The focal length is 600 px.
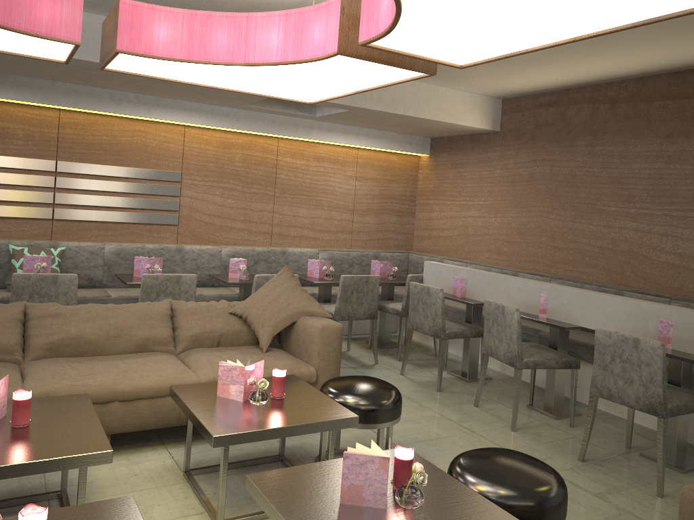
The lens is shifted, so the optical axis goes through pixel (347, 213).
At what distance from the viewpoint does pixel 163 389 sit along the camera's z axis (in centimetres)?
303

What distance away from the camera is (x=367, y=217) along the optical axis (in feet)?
22.2

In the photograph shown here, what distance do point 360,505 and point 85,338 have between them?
2044 mm

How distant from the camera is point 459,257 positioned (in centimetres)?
640

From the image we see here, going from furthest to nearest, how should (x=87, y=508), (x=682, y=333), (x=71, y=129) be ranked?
(x=71, y=129), (x=682, y=333), (x=87, y=508)

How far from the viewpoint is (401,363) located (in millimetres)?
5185

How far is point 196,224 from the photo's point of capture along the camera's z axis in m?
5.77

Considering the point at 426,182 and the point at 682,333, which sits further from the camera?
the point at 426,182

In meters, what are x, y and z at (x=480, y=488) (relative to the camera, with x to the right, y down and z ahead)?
(0.45, 0.93, 2.02)

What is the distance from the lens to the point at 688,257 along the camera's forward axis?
4.30 metres

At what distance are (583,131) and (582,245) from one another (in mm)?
973

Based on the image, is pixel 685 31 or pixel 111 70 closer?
pixel 111 70

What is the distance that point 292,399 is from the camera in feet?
9.10

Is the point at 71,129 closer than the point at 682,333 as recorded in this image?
No

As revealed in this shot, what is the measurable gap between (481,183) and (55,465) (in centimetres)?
492

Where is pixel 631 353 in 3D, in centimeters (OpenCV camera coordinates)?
(148, 73, 311)

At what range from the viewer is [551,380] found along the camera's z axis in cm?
414

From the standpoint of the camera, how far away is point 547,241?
5390 millimetres

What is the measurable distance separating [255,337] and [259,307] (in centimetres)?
22

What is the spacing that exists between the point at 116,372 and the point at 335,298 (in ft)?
10.1

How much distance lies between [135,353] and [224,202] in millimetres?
2652

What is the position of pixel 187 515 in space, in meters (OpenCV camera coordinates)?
(-0.66, 1.25, 2.48)

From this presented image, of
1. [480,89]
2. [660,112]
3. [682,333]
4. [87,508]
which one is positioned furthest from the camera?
[480,89]
